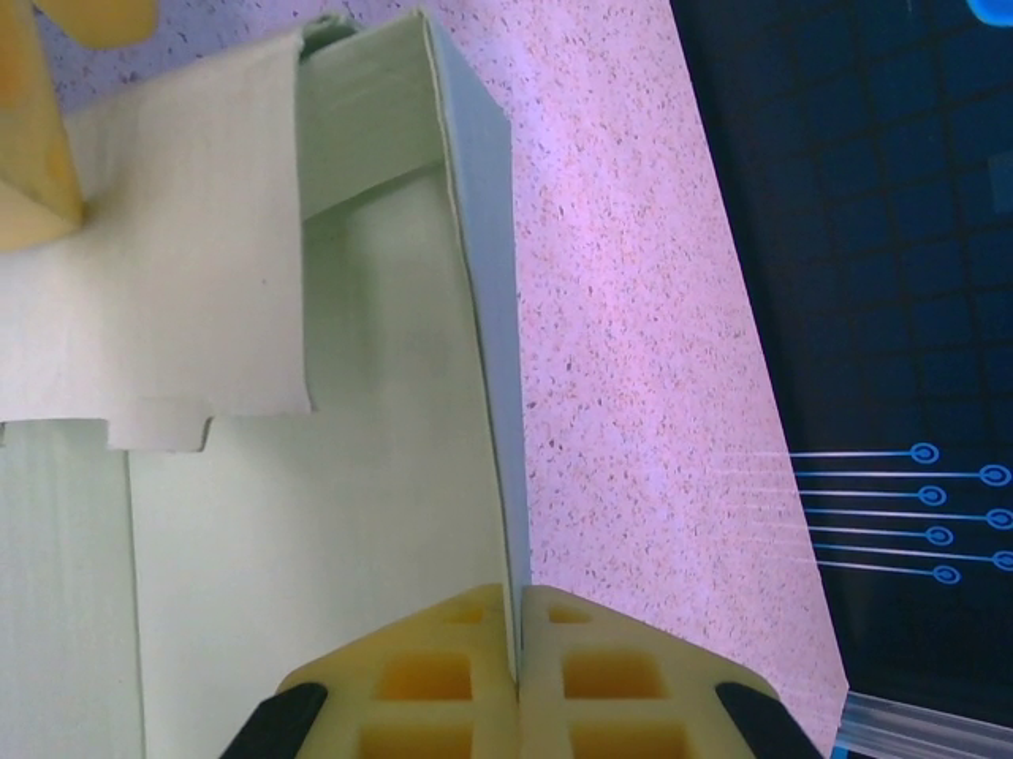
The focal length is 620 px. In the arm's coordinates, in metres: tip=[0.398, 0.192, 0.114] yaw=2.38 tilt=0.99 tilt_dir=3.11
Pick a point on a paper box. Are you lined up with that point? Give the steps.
Paper box: at (160, 600)
Where the gripper would land if lowered straight down: (223, 555)
Error right in the image ≈ -0.019 m
Error up in the image ≈ -0.006 m
Image right, in the arm's axes = (cos(yaw), sin(yaw)) = (cos(2.38), sin(2.38)) = (-0.724, 0.690)
Image up, in the arm's axes = (-sin(yaw), cos(yaw)) = (-0.690, -0.724)
Move = error right × image right + error up × image up = -0.019 × (-0.724, 0.690) + (-0.006) × (-0.690, -0.724) = (0.018, -0.009) m
Target = tip + move = (0.398, 0.192) + (0.018, -0.009) = (0.416, 0.183) m
Length of the move = √(0.018² + (-0.009)²) = 0.02012 m
Lined up (within 0.02 m)? 0.02012 ≥ 0.02, so no
